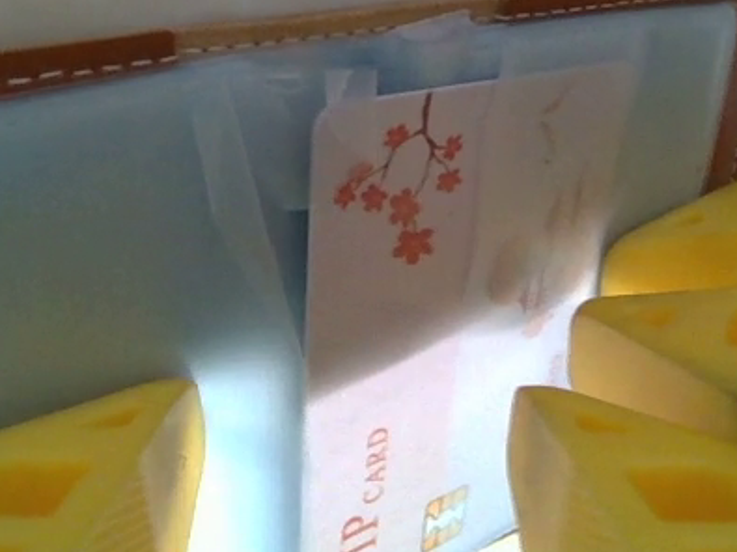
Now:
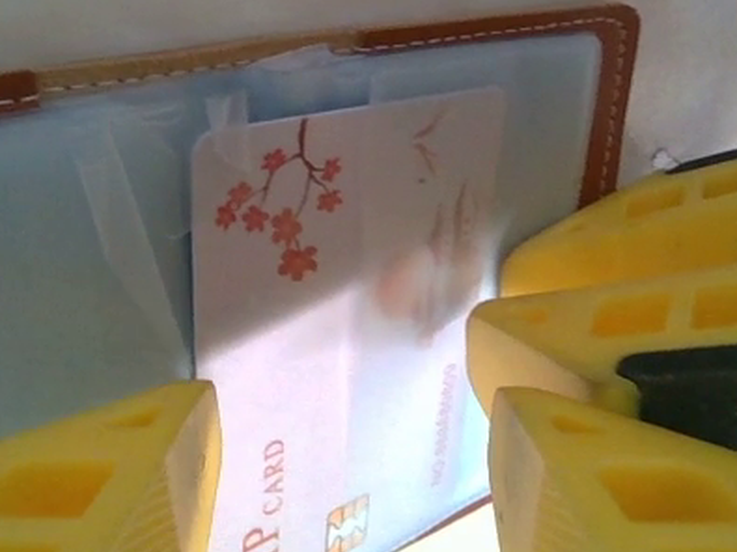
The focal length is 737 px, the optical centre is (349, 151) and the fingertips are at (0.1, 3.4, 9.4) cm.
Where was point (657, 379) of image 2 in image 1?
out of view
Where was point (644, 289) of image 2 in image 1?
out of view
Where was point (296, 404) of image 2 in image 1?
[402, 392]
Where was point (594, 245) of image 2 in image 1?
[712, 240]
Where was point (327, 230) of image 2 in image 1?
[445, 211]
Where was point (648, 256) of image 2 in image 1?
out of view
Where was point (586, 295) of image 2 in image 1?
[720, 297]
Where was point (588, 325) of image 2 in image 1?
[724, 332]
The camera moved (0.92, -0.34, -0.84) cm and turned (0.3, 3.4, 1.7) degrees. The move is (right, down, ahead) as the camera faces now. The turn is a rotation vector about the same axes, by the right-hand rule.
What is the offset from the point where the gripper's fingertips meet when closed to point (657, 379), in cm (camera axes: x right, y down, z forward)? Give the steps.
Same point in image 1: out of view, so can't triangulate
Depth by eye ≈ 7.8 cm
Right of the camera = (x - centre x) × depth / focal length = (657 - 349) × 7.8 / 737 = 3.3 cm
Down from the camera = (y - centre y) × depth / focal length = (379 - 151) × 7.8 / 737 = 2.4 cm
From the fingertips = (right, down, depth) - fingertips = (3.3, 2.4, 7.8) - (0.1, 3.4, 9.4) = (3.2, -1.0, -1.6) cm
Is that point where the fingertips would close? maybe
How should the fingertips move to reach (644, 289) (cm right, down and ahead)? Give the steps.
Same point in image 1: out of view, so can't triangulate
Depth by eye ≈ 9.9 cm
Right of the camera = (x - centre x) × depth / focal length = (644 - 349) × 9.9 / 737 = 4.0 cm
Down from the camera = (y - centre y) × depth / focal length = (289 - 151) × 9.9 / 737 = 1.9 cm
From the fingertips = (right, down, depth) - fingertips = (4.0, 1.9, 9.9) - (0.1, 3.4, 9.4) = (3.9, -1.5, 0.5) cm
Is that point where the fingertips would close? maybe
